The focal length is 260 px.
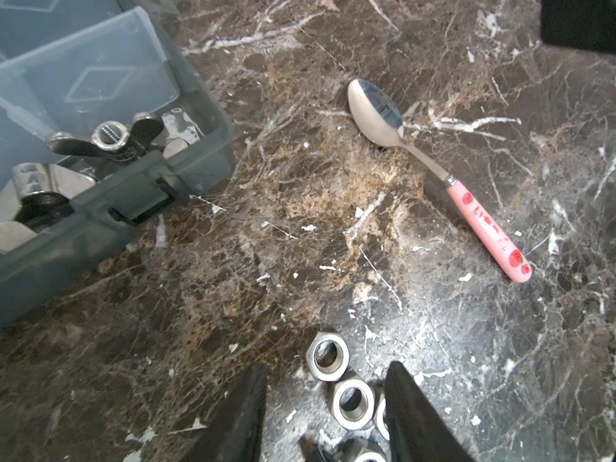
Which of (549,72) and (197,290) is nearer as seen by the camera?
(197,290)

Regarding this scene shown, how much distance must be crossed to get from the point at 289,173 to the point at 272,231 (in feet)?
0.131

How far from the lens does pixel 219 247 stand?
0.164m

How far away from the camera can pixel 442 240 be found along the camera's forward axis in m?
0.179

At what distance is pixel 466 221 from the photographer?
18.4 centimetres

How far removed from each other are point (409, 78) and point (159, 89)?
181 millimetres

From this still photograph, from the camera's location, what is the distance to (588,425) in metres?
0.161

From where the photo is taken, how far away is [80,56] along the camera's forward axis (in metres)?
0.126

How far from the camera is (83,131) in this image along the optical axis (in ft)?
0.503

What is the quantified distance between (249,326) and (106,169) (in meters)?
0.119

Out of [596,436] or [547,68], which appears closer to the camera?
[596,436]

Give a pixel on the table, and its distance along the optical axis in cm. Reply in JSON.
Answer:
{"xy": [318, 208], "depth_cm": 17.5}

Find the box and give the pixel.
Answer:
[214,160]

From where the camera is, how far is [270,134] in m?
0.183

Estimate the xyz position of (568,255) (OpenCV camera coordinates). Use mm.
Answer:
(201, 18, 186)

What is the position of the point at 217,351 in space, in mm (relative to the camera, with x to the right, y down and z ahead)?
(-51, 64, 151)

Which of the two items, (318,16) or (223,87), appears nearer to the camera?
(223,87)

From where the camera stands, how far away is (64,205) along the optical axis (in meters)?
0.152

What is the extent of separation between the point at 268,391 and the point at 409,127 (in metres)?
0.195
